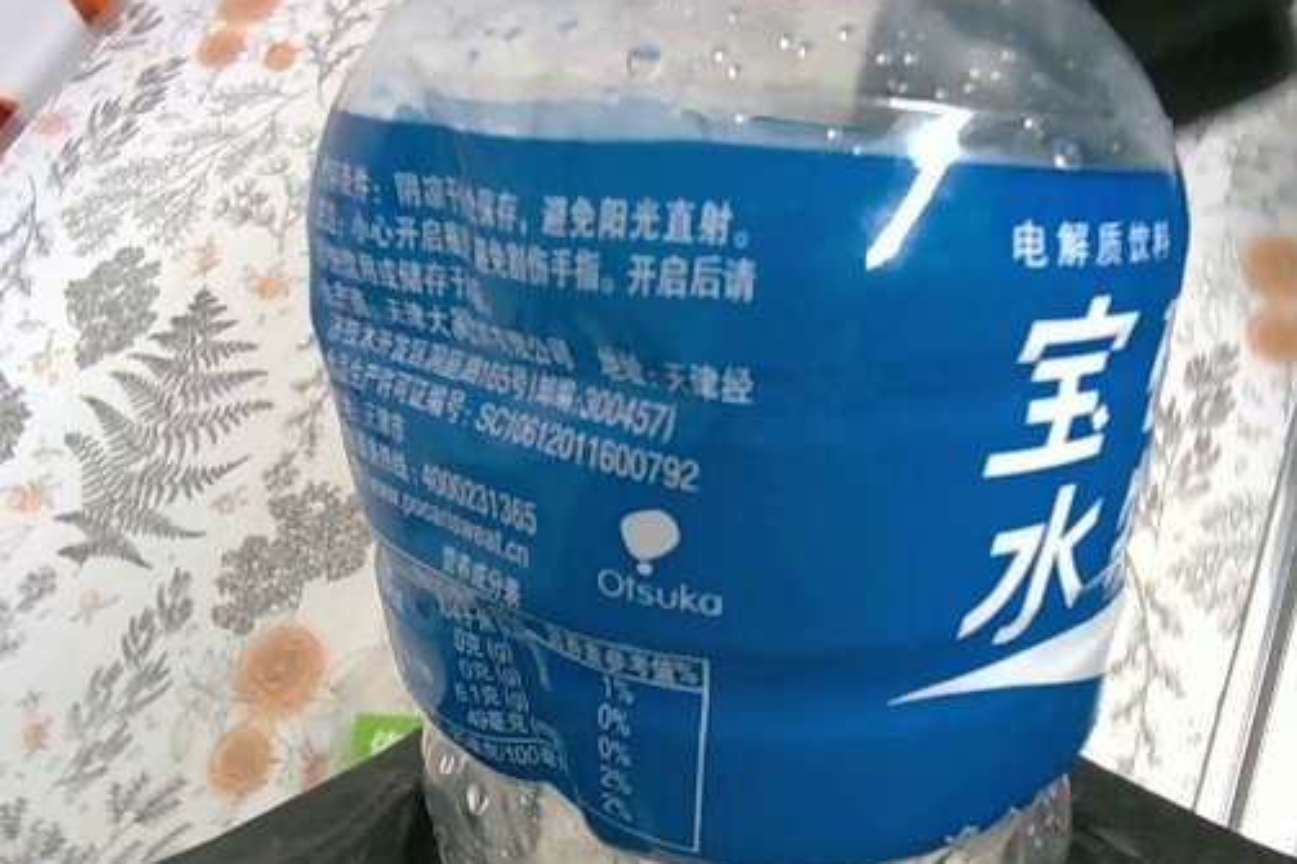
### Width of the blue label please. Use cm. Leave out the unit.
5.7

### Give an estimate of the distance between the blue label at (x=746, y=444) and the bottle at (x=751, y=272). Use cm. Leave out the unit.
1.0

